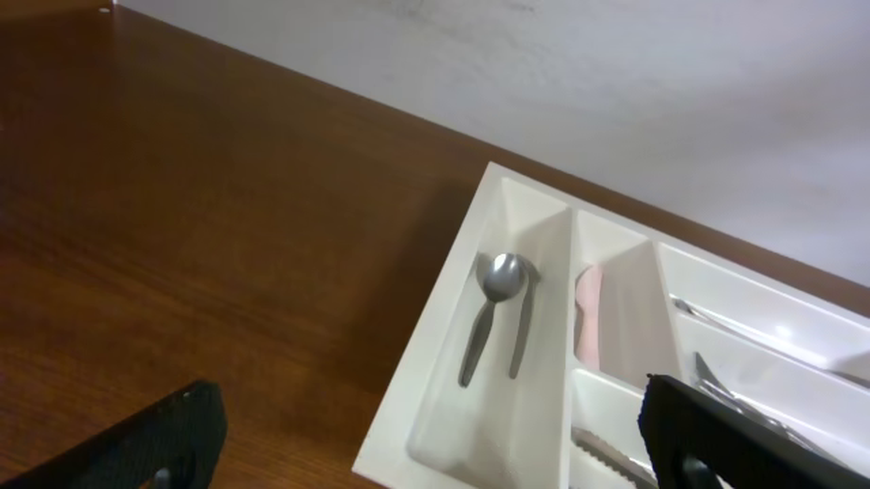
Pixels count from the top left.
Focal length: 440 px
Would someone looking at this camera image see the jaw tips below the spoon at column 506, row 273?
yes
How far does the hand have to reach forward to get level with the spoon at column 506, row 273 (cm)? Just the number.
24.2
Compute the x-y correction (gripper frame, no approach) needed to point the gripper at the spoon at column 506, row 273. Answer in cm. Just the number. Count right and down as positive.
(5.7, 10.6)
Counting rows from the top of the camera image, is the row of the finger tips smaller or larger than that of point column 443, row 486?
smaller
